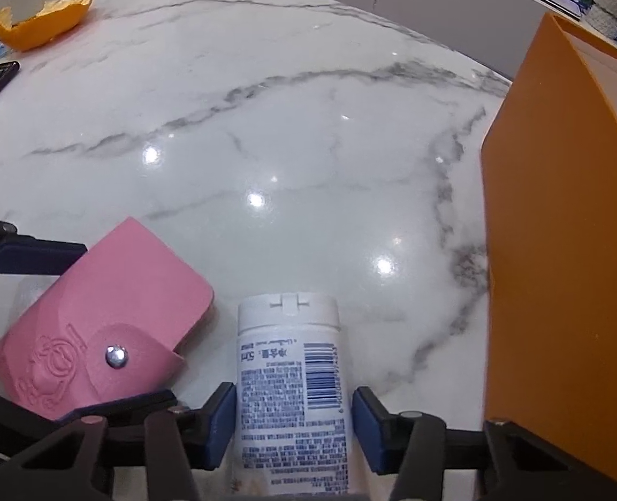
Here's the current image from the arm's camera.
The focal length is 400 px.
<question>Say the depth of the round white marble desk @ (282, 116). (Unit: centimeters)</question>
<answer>Looks like 25.5 centimeters.</answer>
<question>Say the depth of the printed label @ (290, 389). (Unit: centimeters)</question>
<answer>Looks like 11.8 centimeters.</answer>
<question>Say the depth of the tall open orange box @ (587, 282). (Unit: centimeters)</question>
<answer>Looks like 11.1 centimeters.</answer>
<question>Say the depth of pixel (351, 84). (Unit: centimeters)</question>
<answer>Looks like 28.0 centimeters.</answer>
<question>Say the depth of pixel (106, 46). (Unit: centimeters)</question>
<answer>Looks like 32.4 centimeters.</answer>
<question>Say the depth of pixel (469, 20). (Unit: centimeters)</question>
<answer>Looks like 104.2 centimeters.</answer>
